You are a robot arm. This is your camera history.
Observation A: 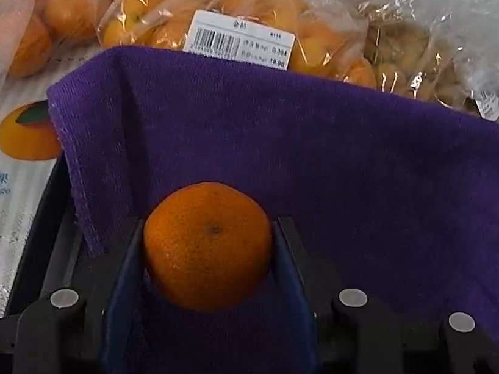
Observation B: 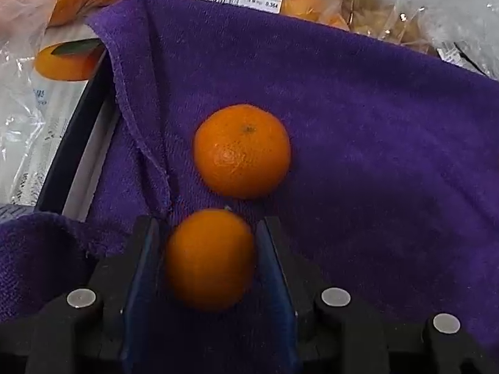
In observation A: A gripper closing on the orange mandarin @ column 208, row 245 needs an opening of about 4 cm.
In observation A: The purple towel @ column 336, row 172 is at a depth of 18 cm.
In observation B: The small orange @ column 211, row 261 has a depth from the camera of 11 cm.
